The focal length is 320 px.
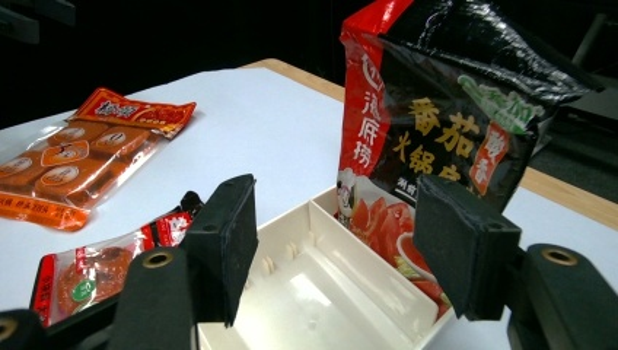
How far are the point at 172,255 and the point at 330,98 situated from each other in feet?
1.647

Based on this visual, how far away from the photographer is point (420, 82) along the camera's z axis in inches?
6.66

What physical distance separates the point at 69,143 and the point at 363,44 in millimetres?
411

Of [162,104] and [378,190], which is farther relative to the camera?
[162,104]

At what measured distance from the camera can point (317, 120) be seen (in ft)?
1.604

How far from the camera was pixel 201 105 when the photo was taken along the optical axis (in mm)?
531

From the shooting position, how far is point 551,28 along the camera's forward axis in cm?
147.6

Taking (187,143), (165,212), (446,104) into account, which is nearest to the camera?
(446,104)

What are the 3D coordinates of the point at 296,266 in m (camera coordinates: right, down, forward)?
(-0.010, 0.080, 0.281)

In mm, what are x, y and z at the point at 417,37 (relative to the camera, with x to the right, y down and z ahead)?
(54, -68, 155)

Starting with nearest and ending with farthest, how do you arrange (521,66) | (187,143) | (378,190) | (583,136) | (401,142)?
(521,66) < (401,142) < (378,190) < (187,143) < (583,136)

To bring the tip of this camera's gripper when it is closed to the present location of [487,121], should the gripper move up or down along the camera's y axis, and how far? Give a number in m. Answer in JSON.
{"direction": "up", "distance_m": 0.033}

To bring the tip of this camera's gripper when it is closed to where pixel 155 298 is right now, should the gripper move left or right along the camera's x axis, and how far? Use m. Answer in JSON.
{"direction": "left", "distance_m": 0.036}

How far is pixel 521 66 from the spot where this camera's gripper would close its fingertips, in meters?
0.083

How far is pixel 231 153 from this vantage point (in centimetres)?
42.5

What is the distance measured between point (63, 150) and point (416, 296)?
0.438 meters

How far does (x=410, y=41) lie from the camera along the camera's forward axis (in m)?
0.158

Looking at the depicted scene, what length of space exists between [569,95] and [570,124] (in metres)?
2.073

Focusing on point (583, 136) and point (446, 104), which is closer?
point (446, 104)

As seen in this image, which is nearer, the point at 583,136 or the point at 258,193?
the point at 258,193

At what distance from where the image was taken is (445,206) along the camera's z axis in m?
0.083

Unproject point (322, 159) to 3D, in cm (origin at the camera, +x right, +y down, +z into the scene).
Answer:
(1.9, -2.1, 41.0)

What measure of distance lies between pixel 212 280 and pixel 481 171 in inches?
5.16

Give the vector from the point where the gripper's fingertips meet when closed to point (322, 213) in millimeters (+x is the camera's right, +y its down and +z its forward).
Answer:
(3, 22, 147)

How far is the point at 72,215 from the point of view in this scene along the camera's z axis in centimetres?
32.8

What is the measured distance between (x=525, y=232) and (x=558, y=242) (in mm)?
29

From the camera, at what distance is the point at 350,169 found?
26.2 centimetres
